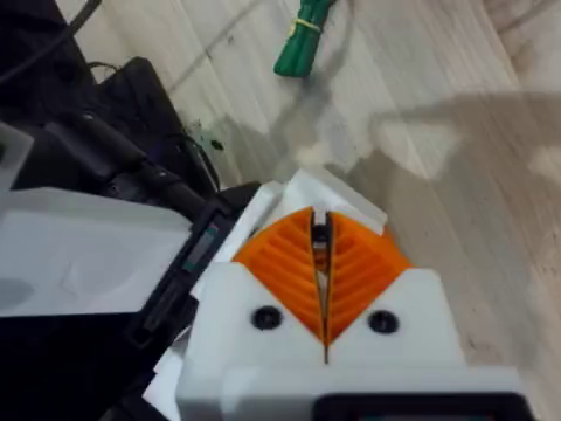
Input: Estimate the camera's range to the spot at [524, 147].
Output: I'd estimate 32.0 centimeters.
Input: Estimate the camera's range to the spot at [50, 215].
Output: I'd estimate 16.9 centimeters.
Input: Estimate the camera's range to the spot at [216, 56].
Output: I'd estimate 40.7 centimeters.
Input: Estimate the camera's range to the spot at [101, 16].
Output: I'd estimate 44.9 centimeters.
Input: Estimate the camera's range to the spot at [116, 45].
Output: I'd estimate 44.8 centimeters.
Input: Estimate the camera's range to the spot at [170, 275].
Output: I'd estimate 22.2 centimeters.
